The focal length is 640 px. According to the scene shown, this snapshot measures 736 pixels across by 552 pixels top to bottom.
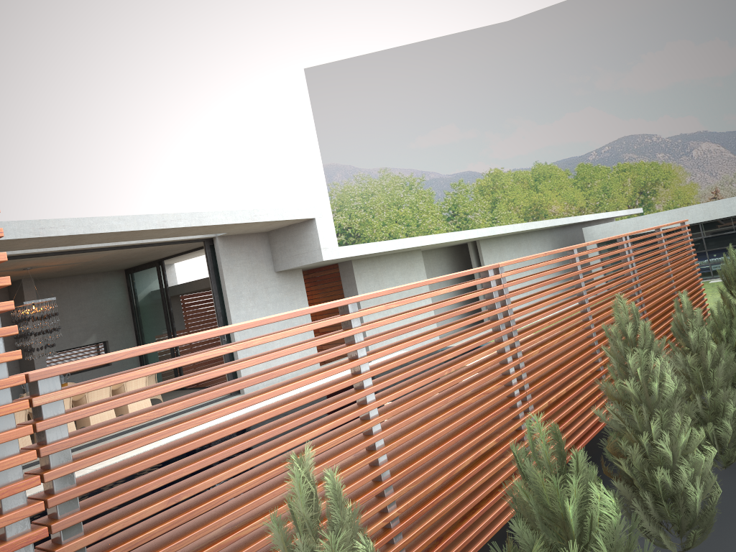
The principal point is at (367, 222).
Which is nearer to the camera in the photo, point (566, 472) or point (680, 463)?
point (566, 472)

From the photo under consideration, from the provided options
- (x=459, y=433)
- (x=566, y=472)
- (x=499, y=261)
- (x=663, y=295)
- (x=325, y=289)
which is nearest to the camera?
(x=566, y=472)

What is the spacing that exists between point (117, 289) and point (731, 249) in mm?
13821

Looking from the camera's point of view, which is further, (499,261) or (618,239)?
(499,261)

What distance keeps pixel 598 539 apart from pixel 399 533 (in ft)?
3.49

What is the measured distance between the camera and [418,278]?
18573mm

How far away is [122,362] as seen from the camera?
1609cm

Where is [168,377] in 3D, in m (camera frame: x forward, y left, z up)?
(15.77, 4.95, -3.85)

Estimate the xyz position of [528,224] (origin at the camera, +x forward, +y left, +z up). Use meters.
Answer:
(21.77, -5.51, -0.07)

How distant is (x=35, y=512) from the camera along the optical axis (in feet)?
6.95

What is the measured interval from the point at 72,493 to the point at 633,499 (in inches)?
165

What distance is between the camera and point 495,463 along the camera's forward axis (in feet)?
14.7

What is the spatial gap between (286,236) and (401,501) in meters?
10.5

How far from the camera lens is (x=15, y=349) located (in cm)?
1420

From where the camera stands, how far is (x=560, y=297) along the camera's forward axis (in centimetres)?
592

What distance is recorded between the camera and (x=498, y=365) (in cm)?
494

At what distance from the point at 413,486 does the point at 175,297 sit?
15103 mm

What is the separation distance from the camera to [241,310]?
13.2 meters

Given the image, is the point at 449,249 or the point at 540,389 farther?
the point at 449,249

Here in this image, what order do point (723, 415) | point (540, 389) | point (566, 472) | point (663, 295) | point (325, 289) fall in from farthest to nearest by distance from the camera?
point (325, 289)
point (663, 295)
point (723, 415)
point (540, 389)
point (566, 472)

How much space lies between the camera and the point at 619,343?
4.85 m

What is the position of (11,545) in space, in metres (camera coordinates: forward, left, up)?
(2.04, 1.15, -1.04)

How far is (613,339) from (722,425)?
6.97 feet
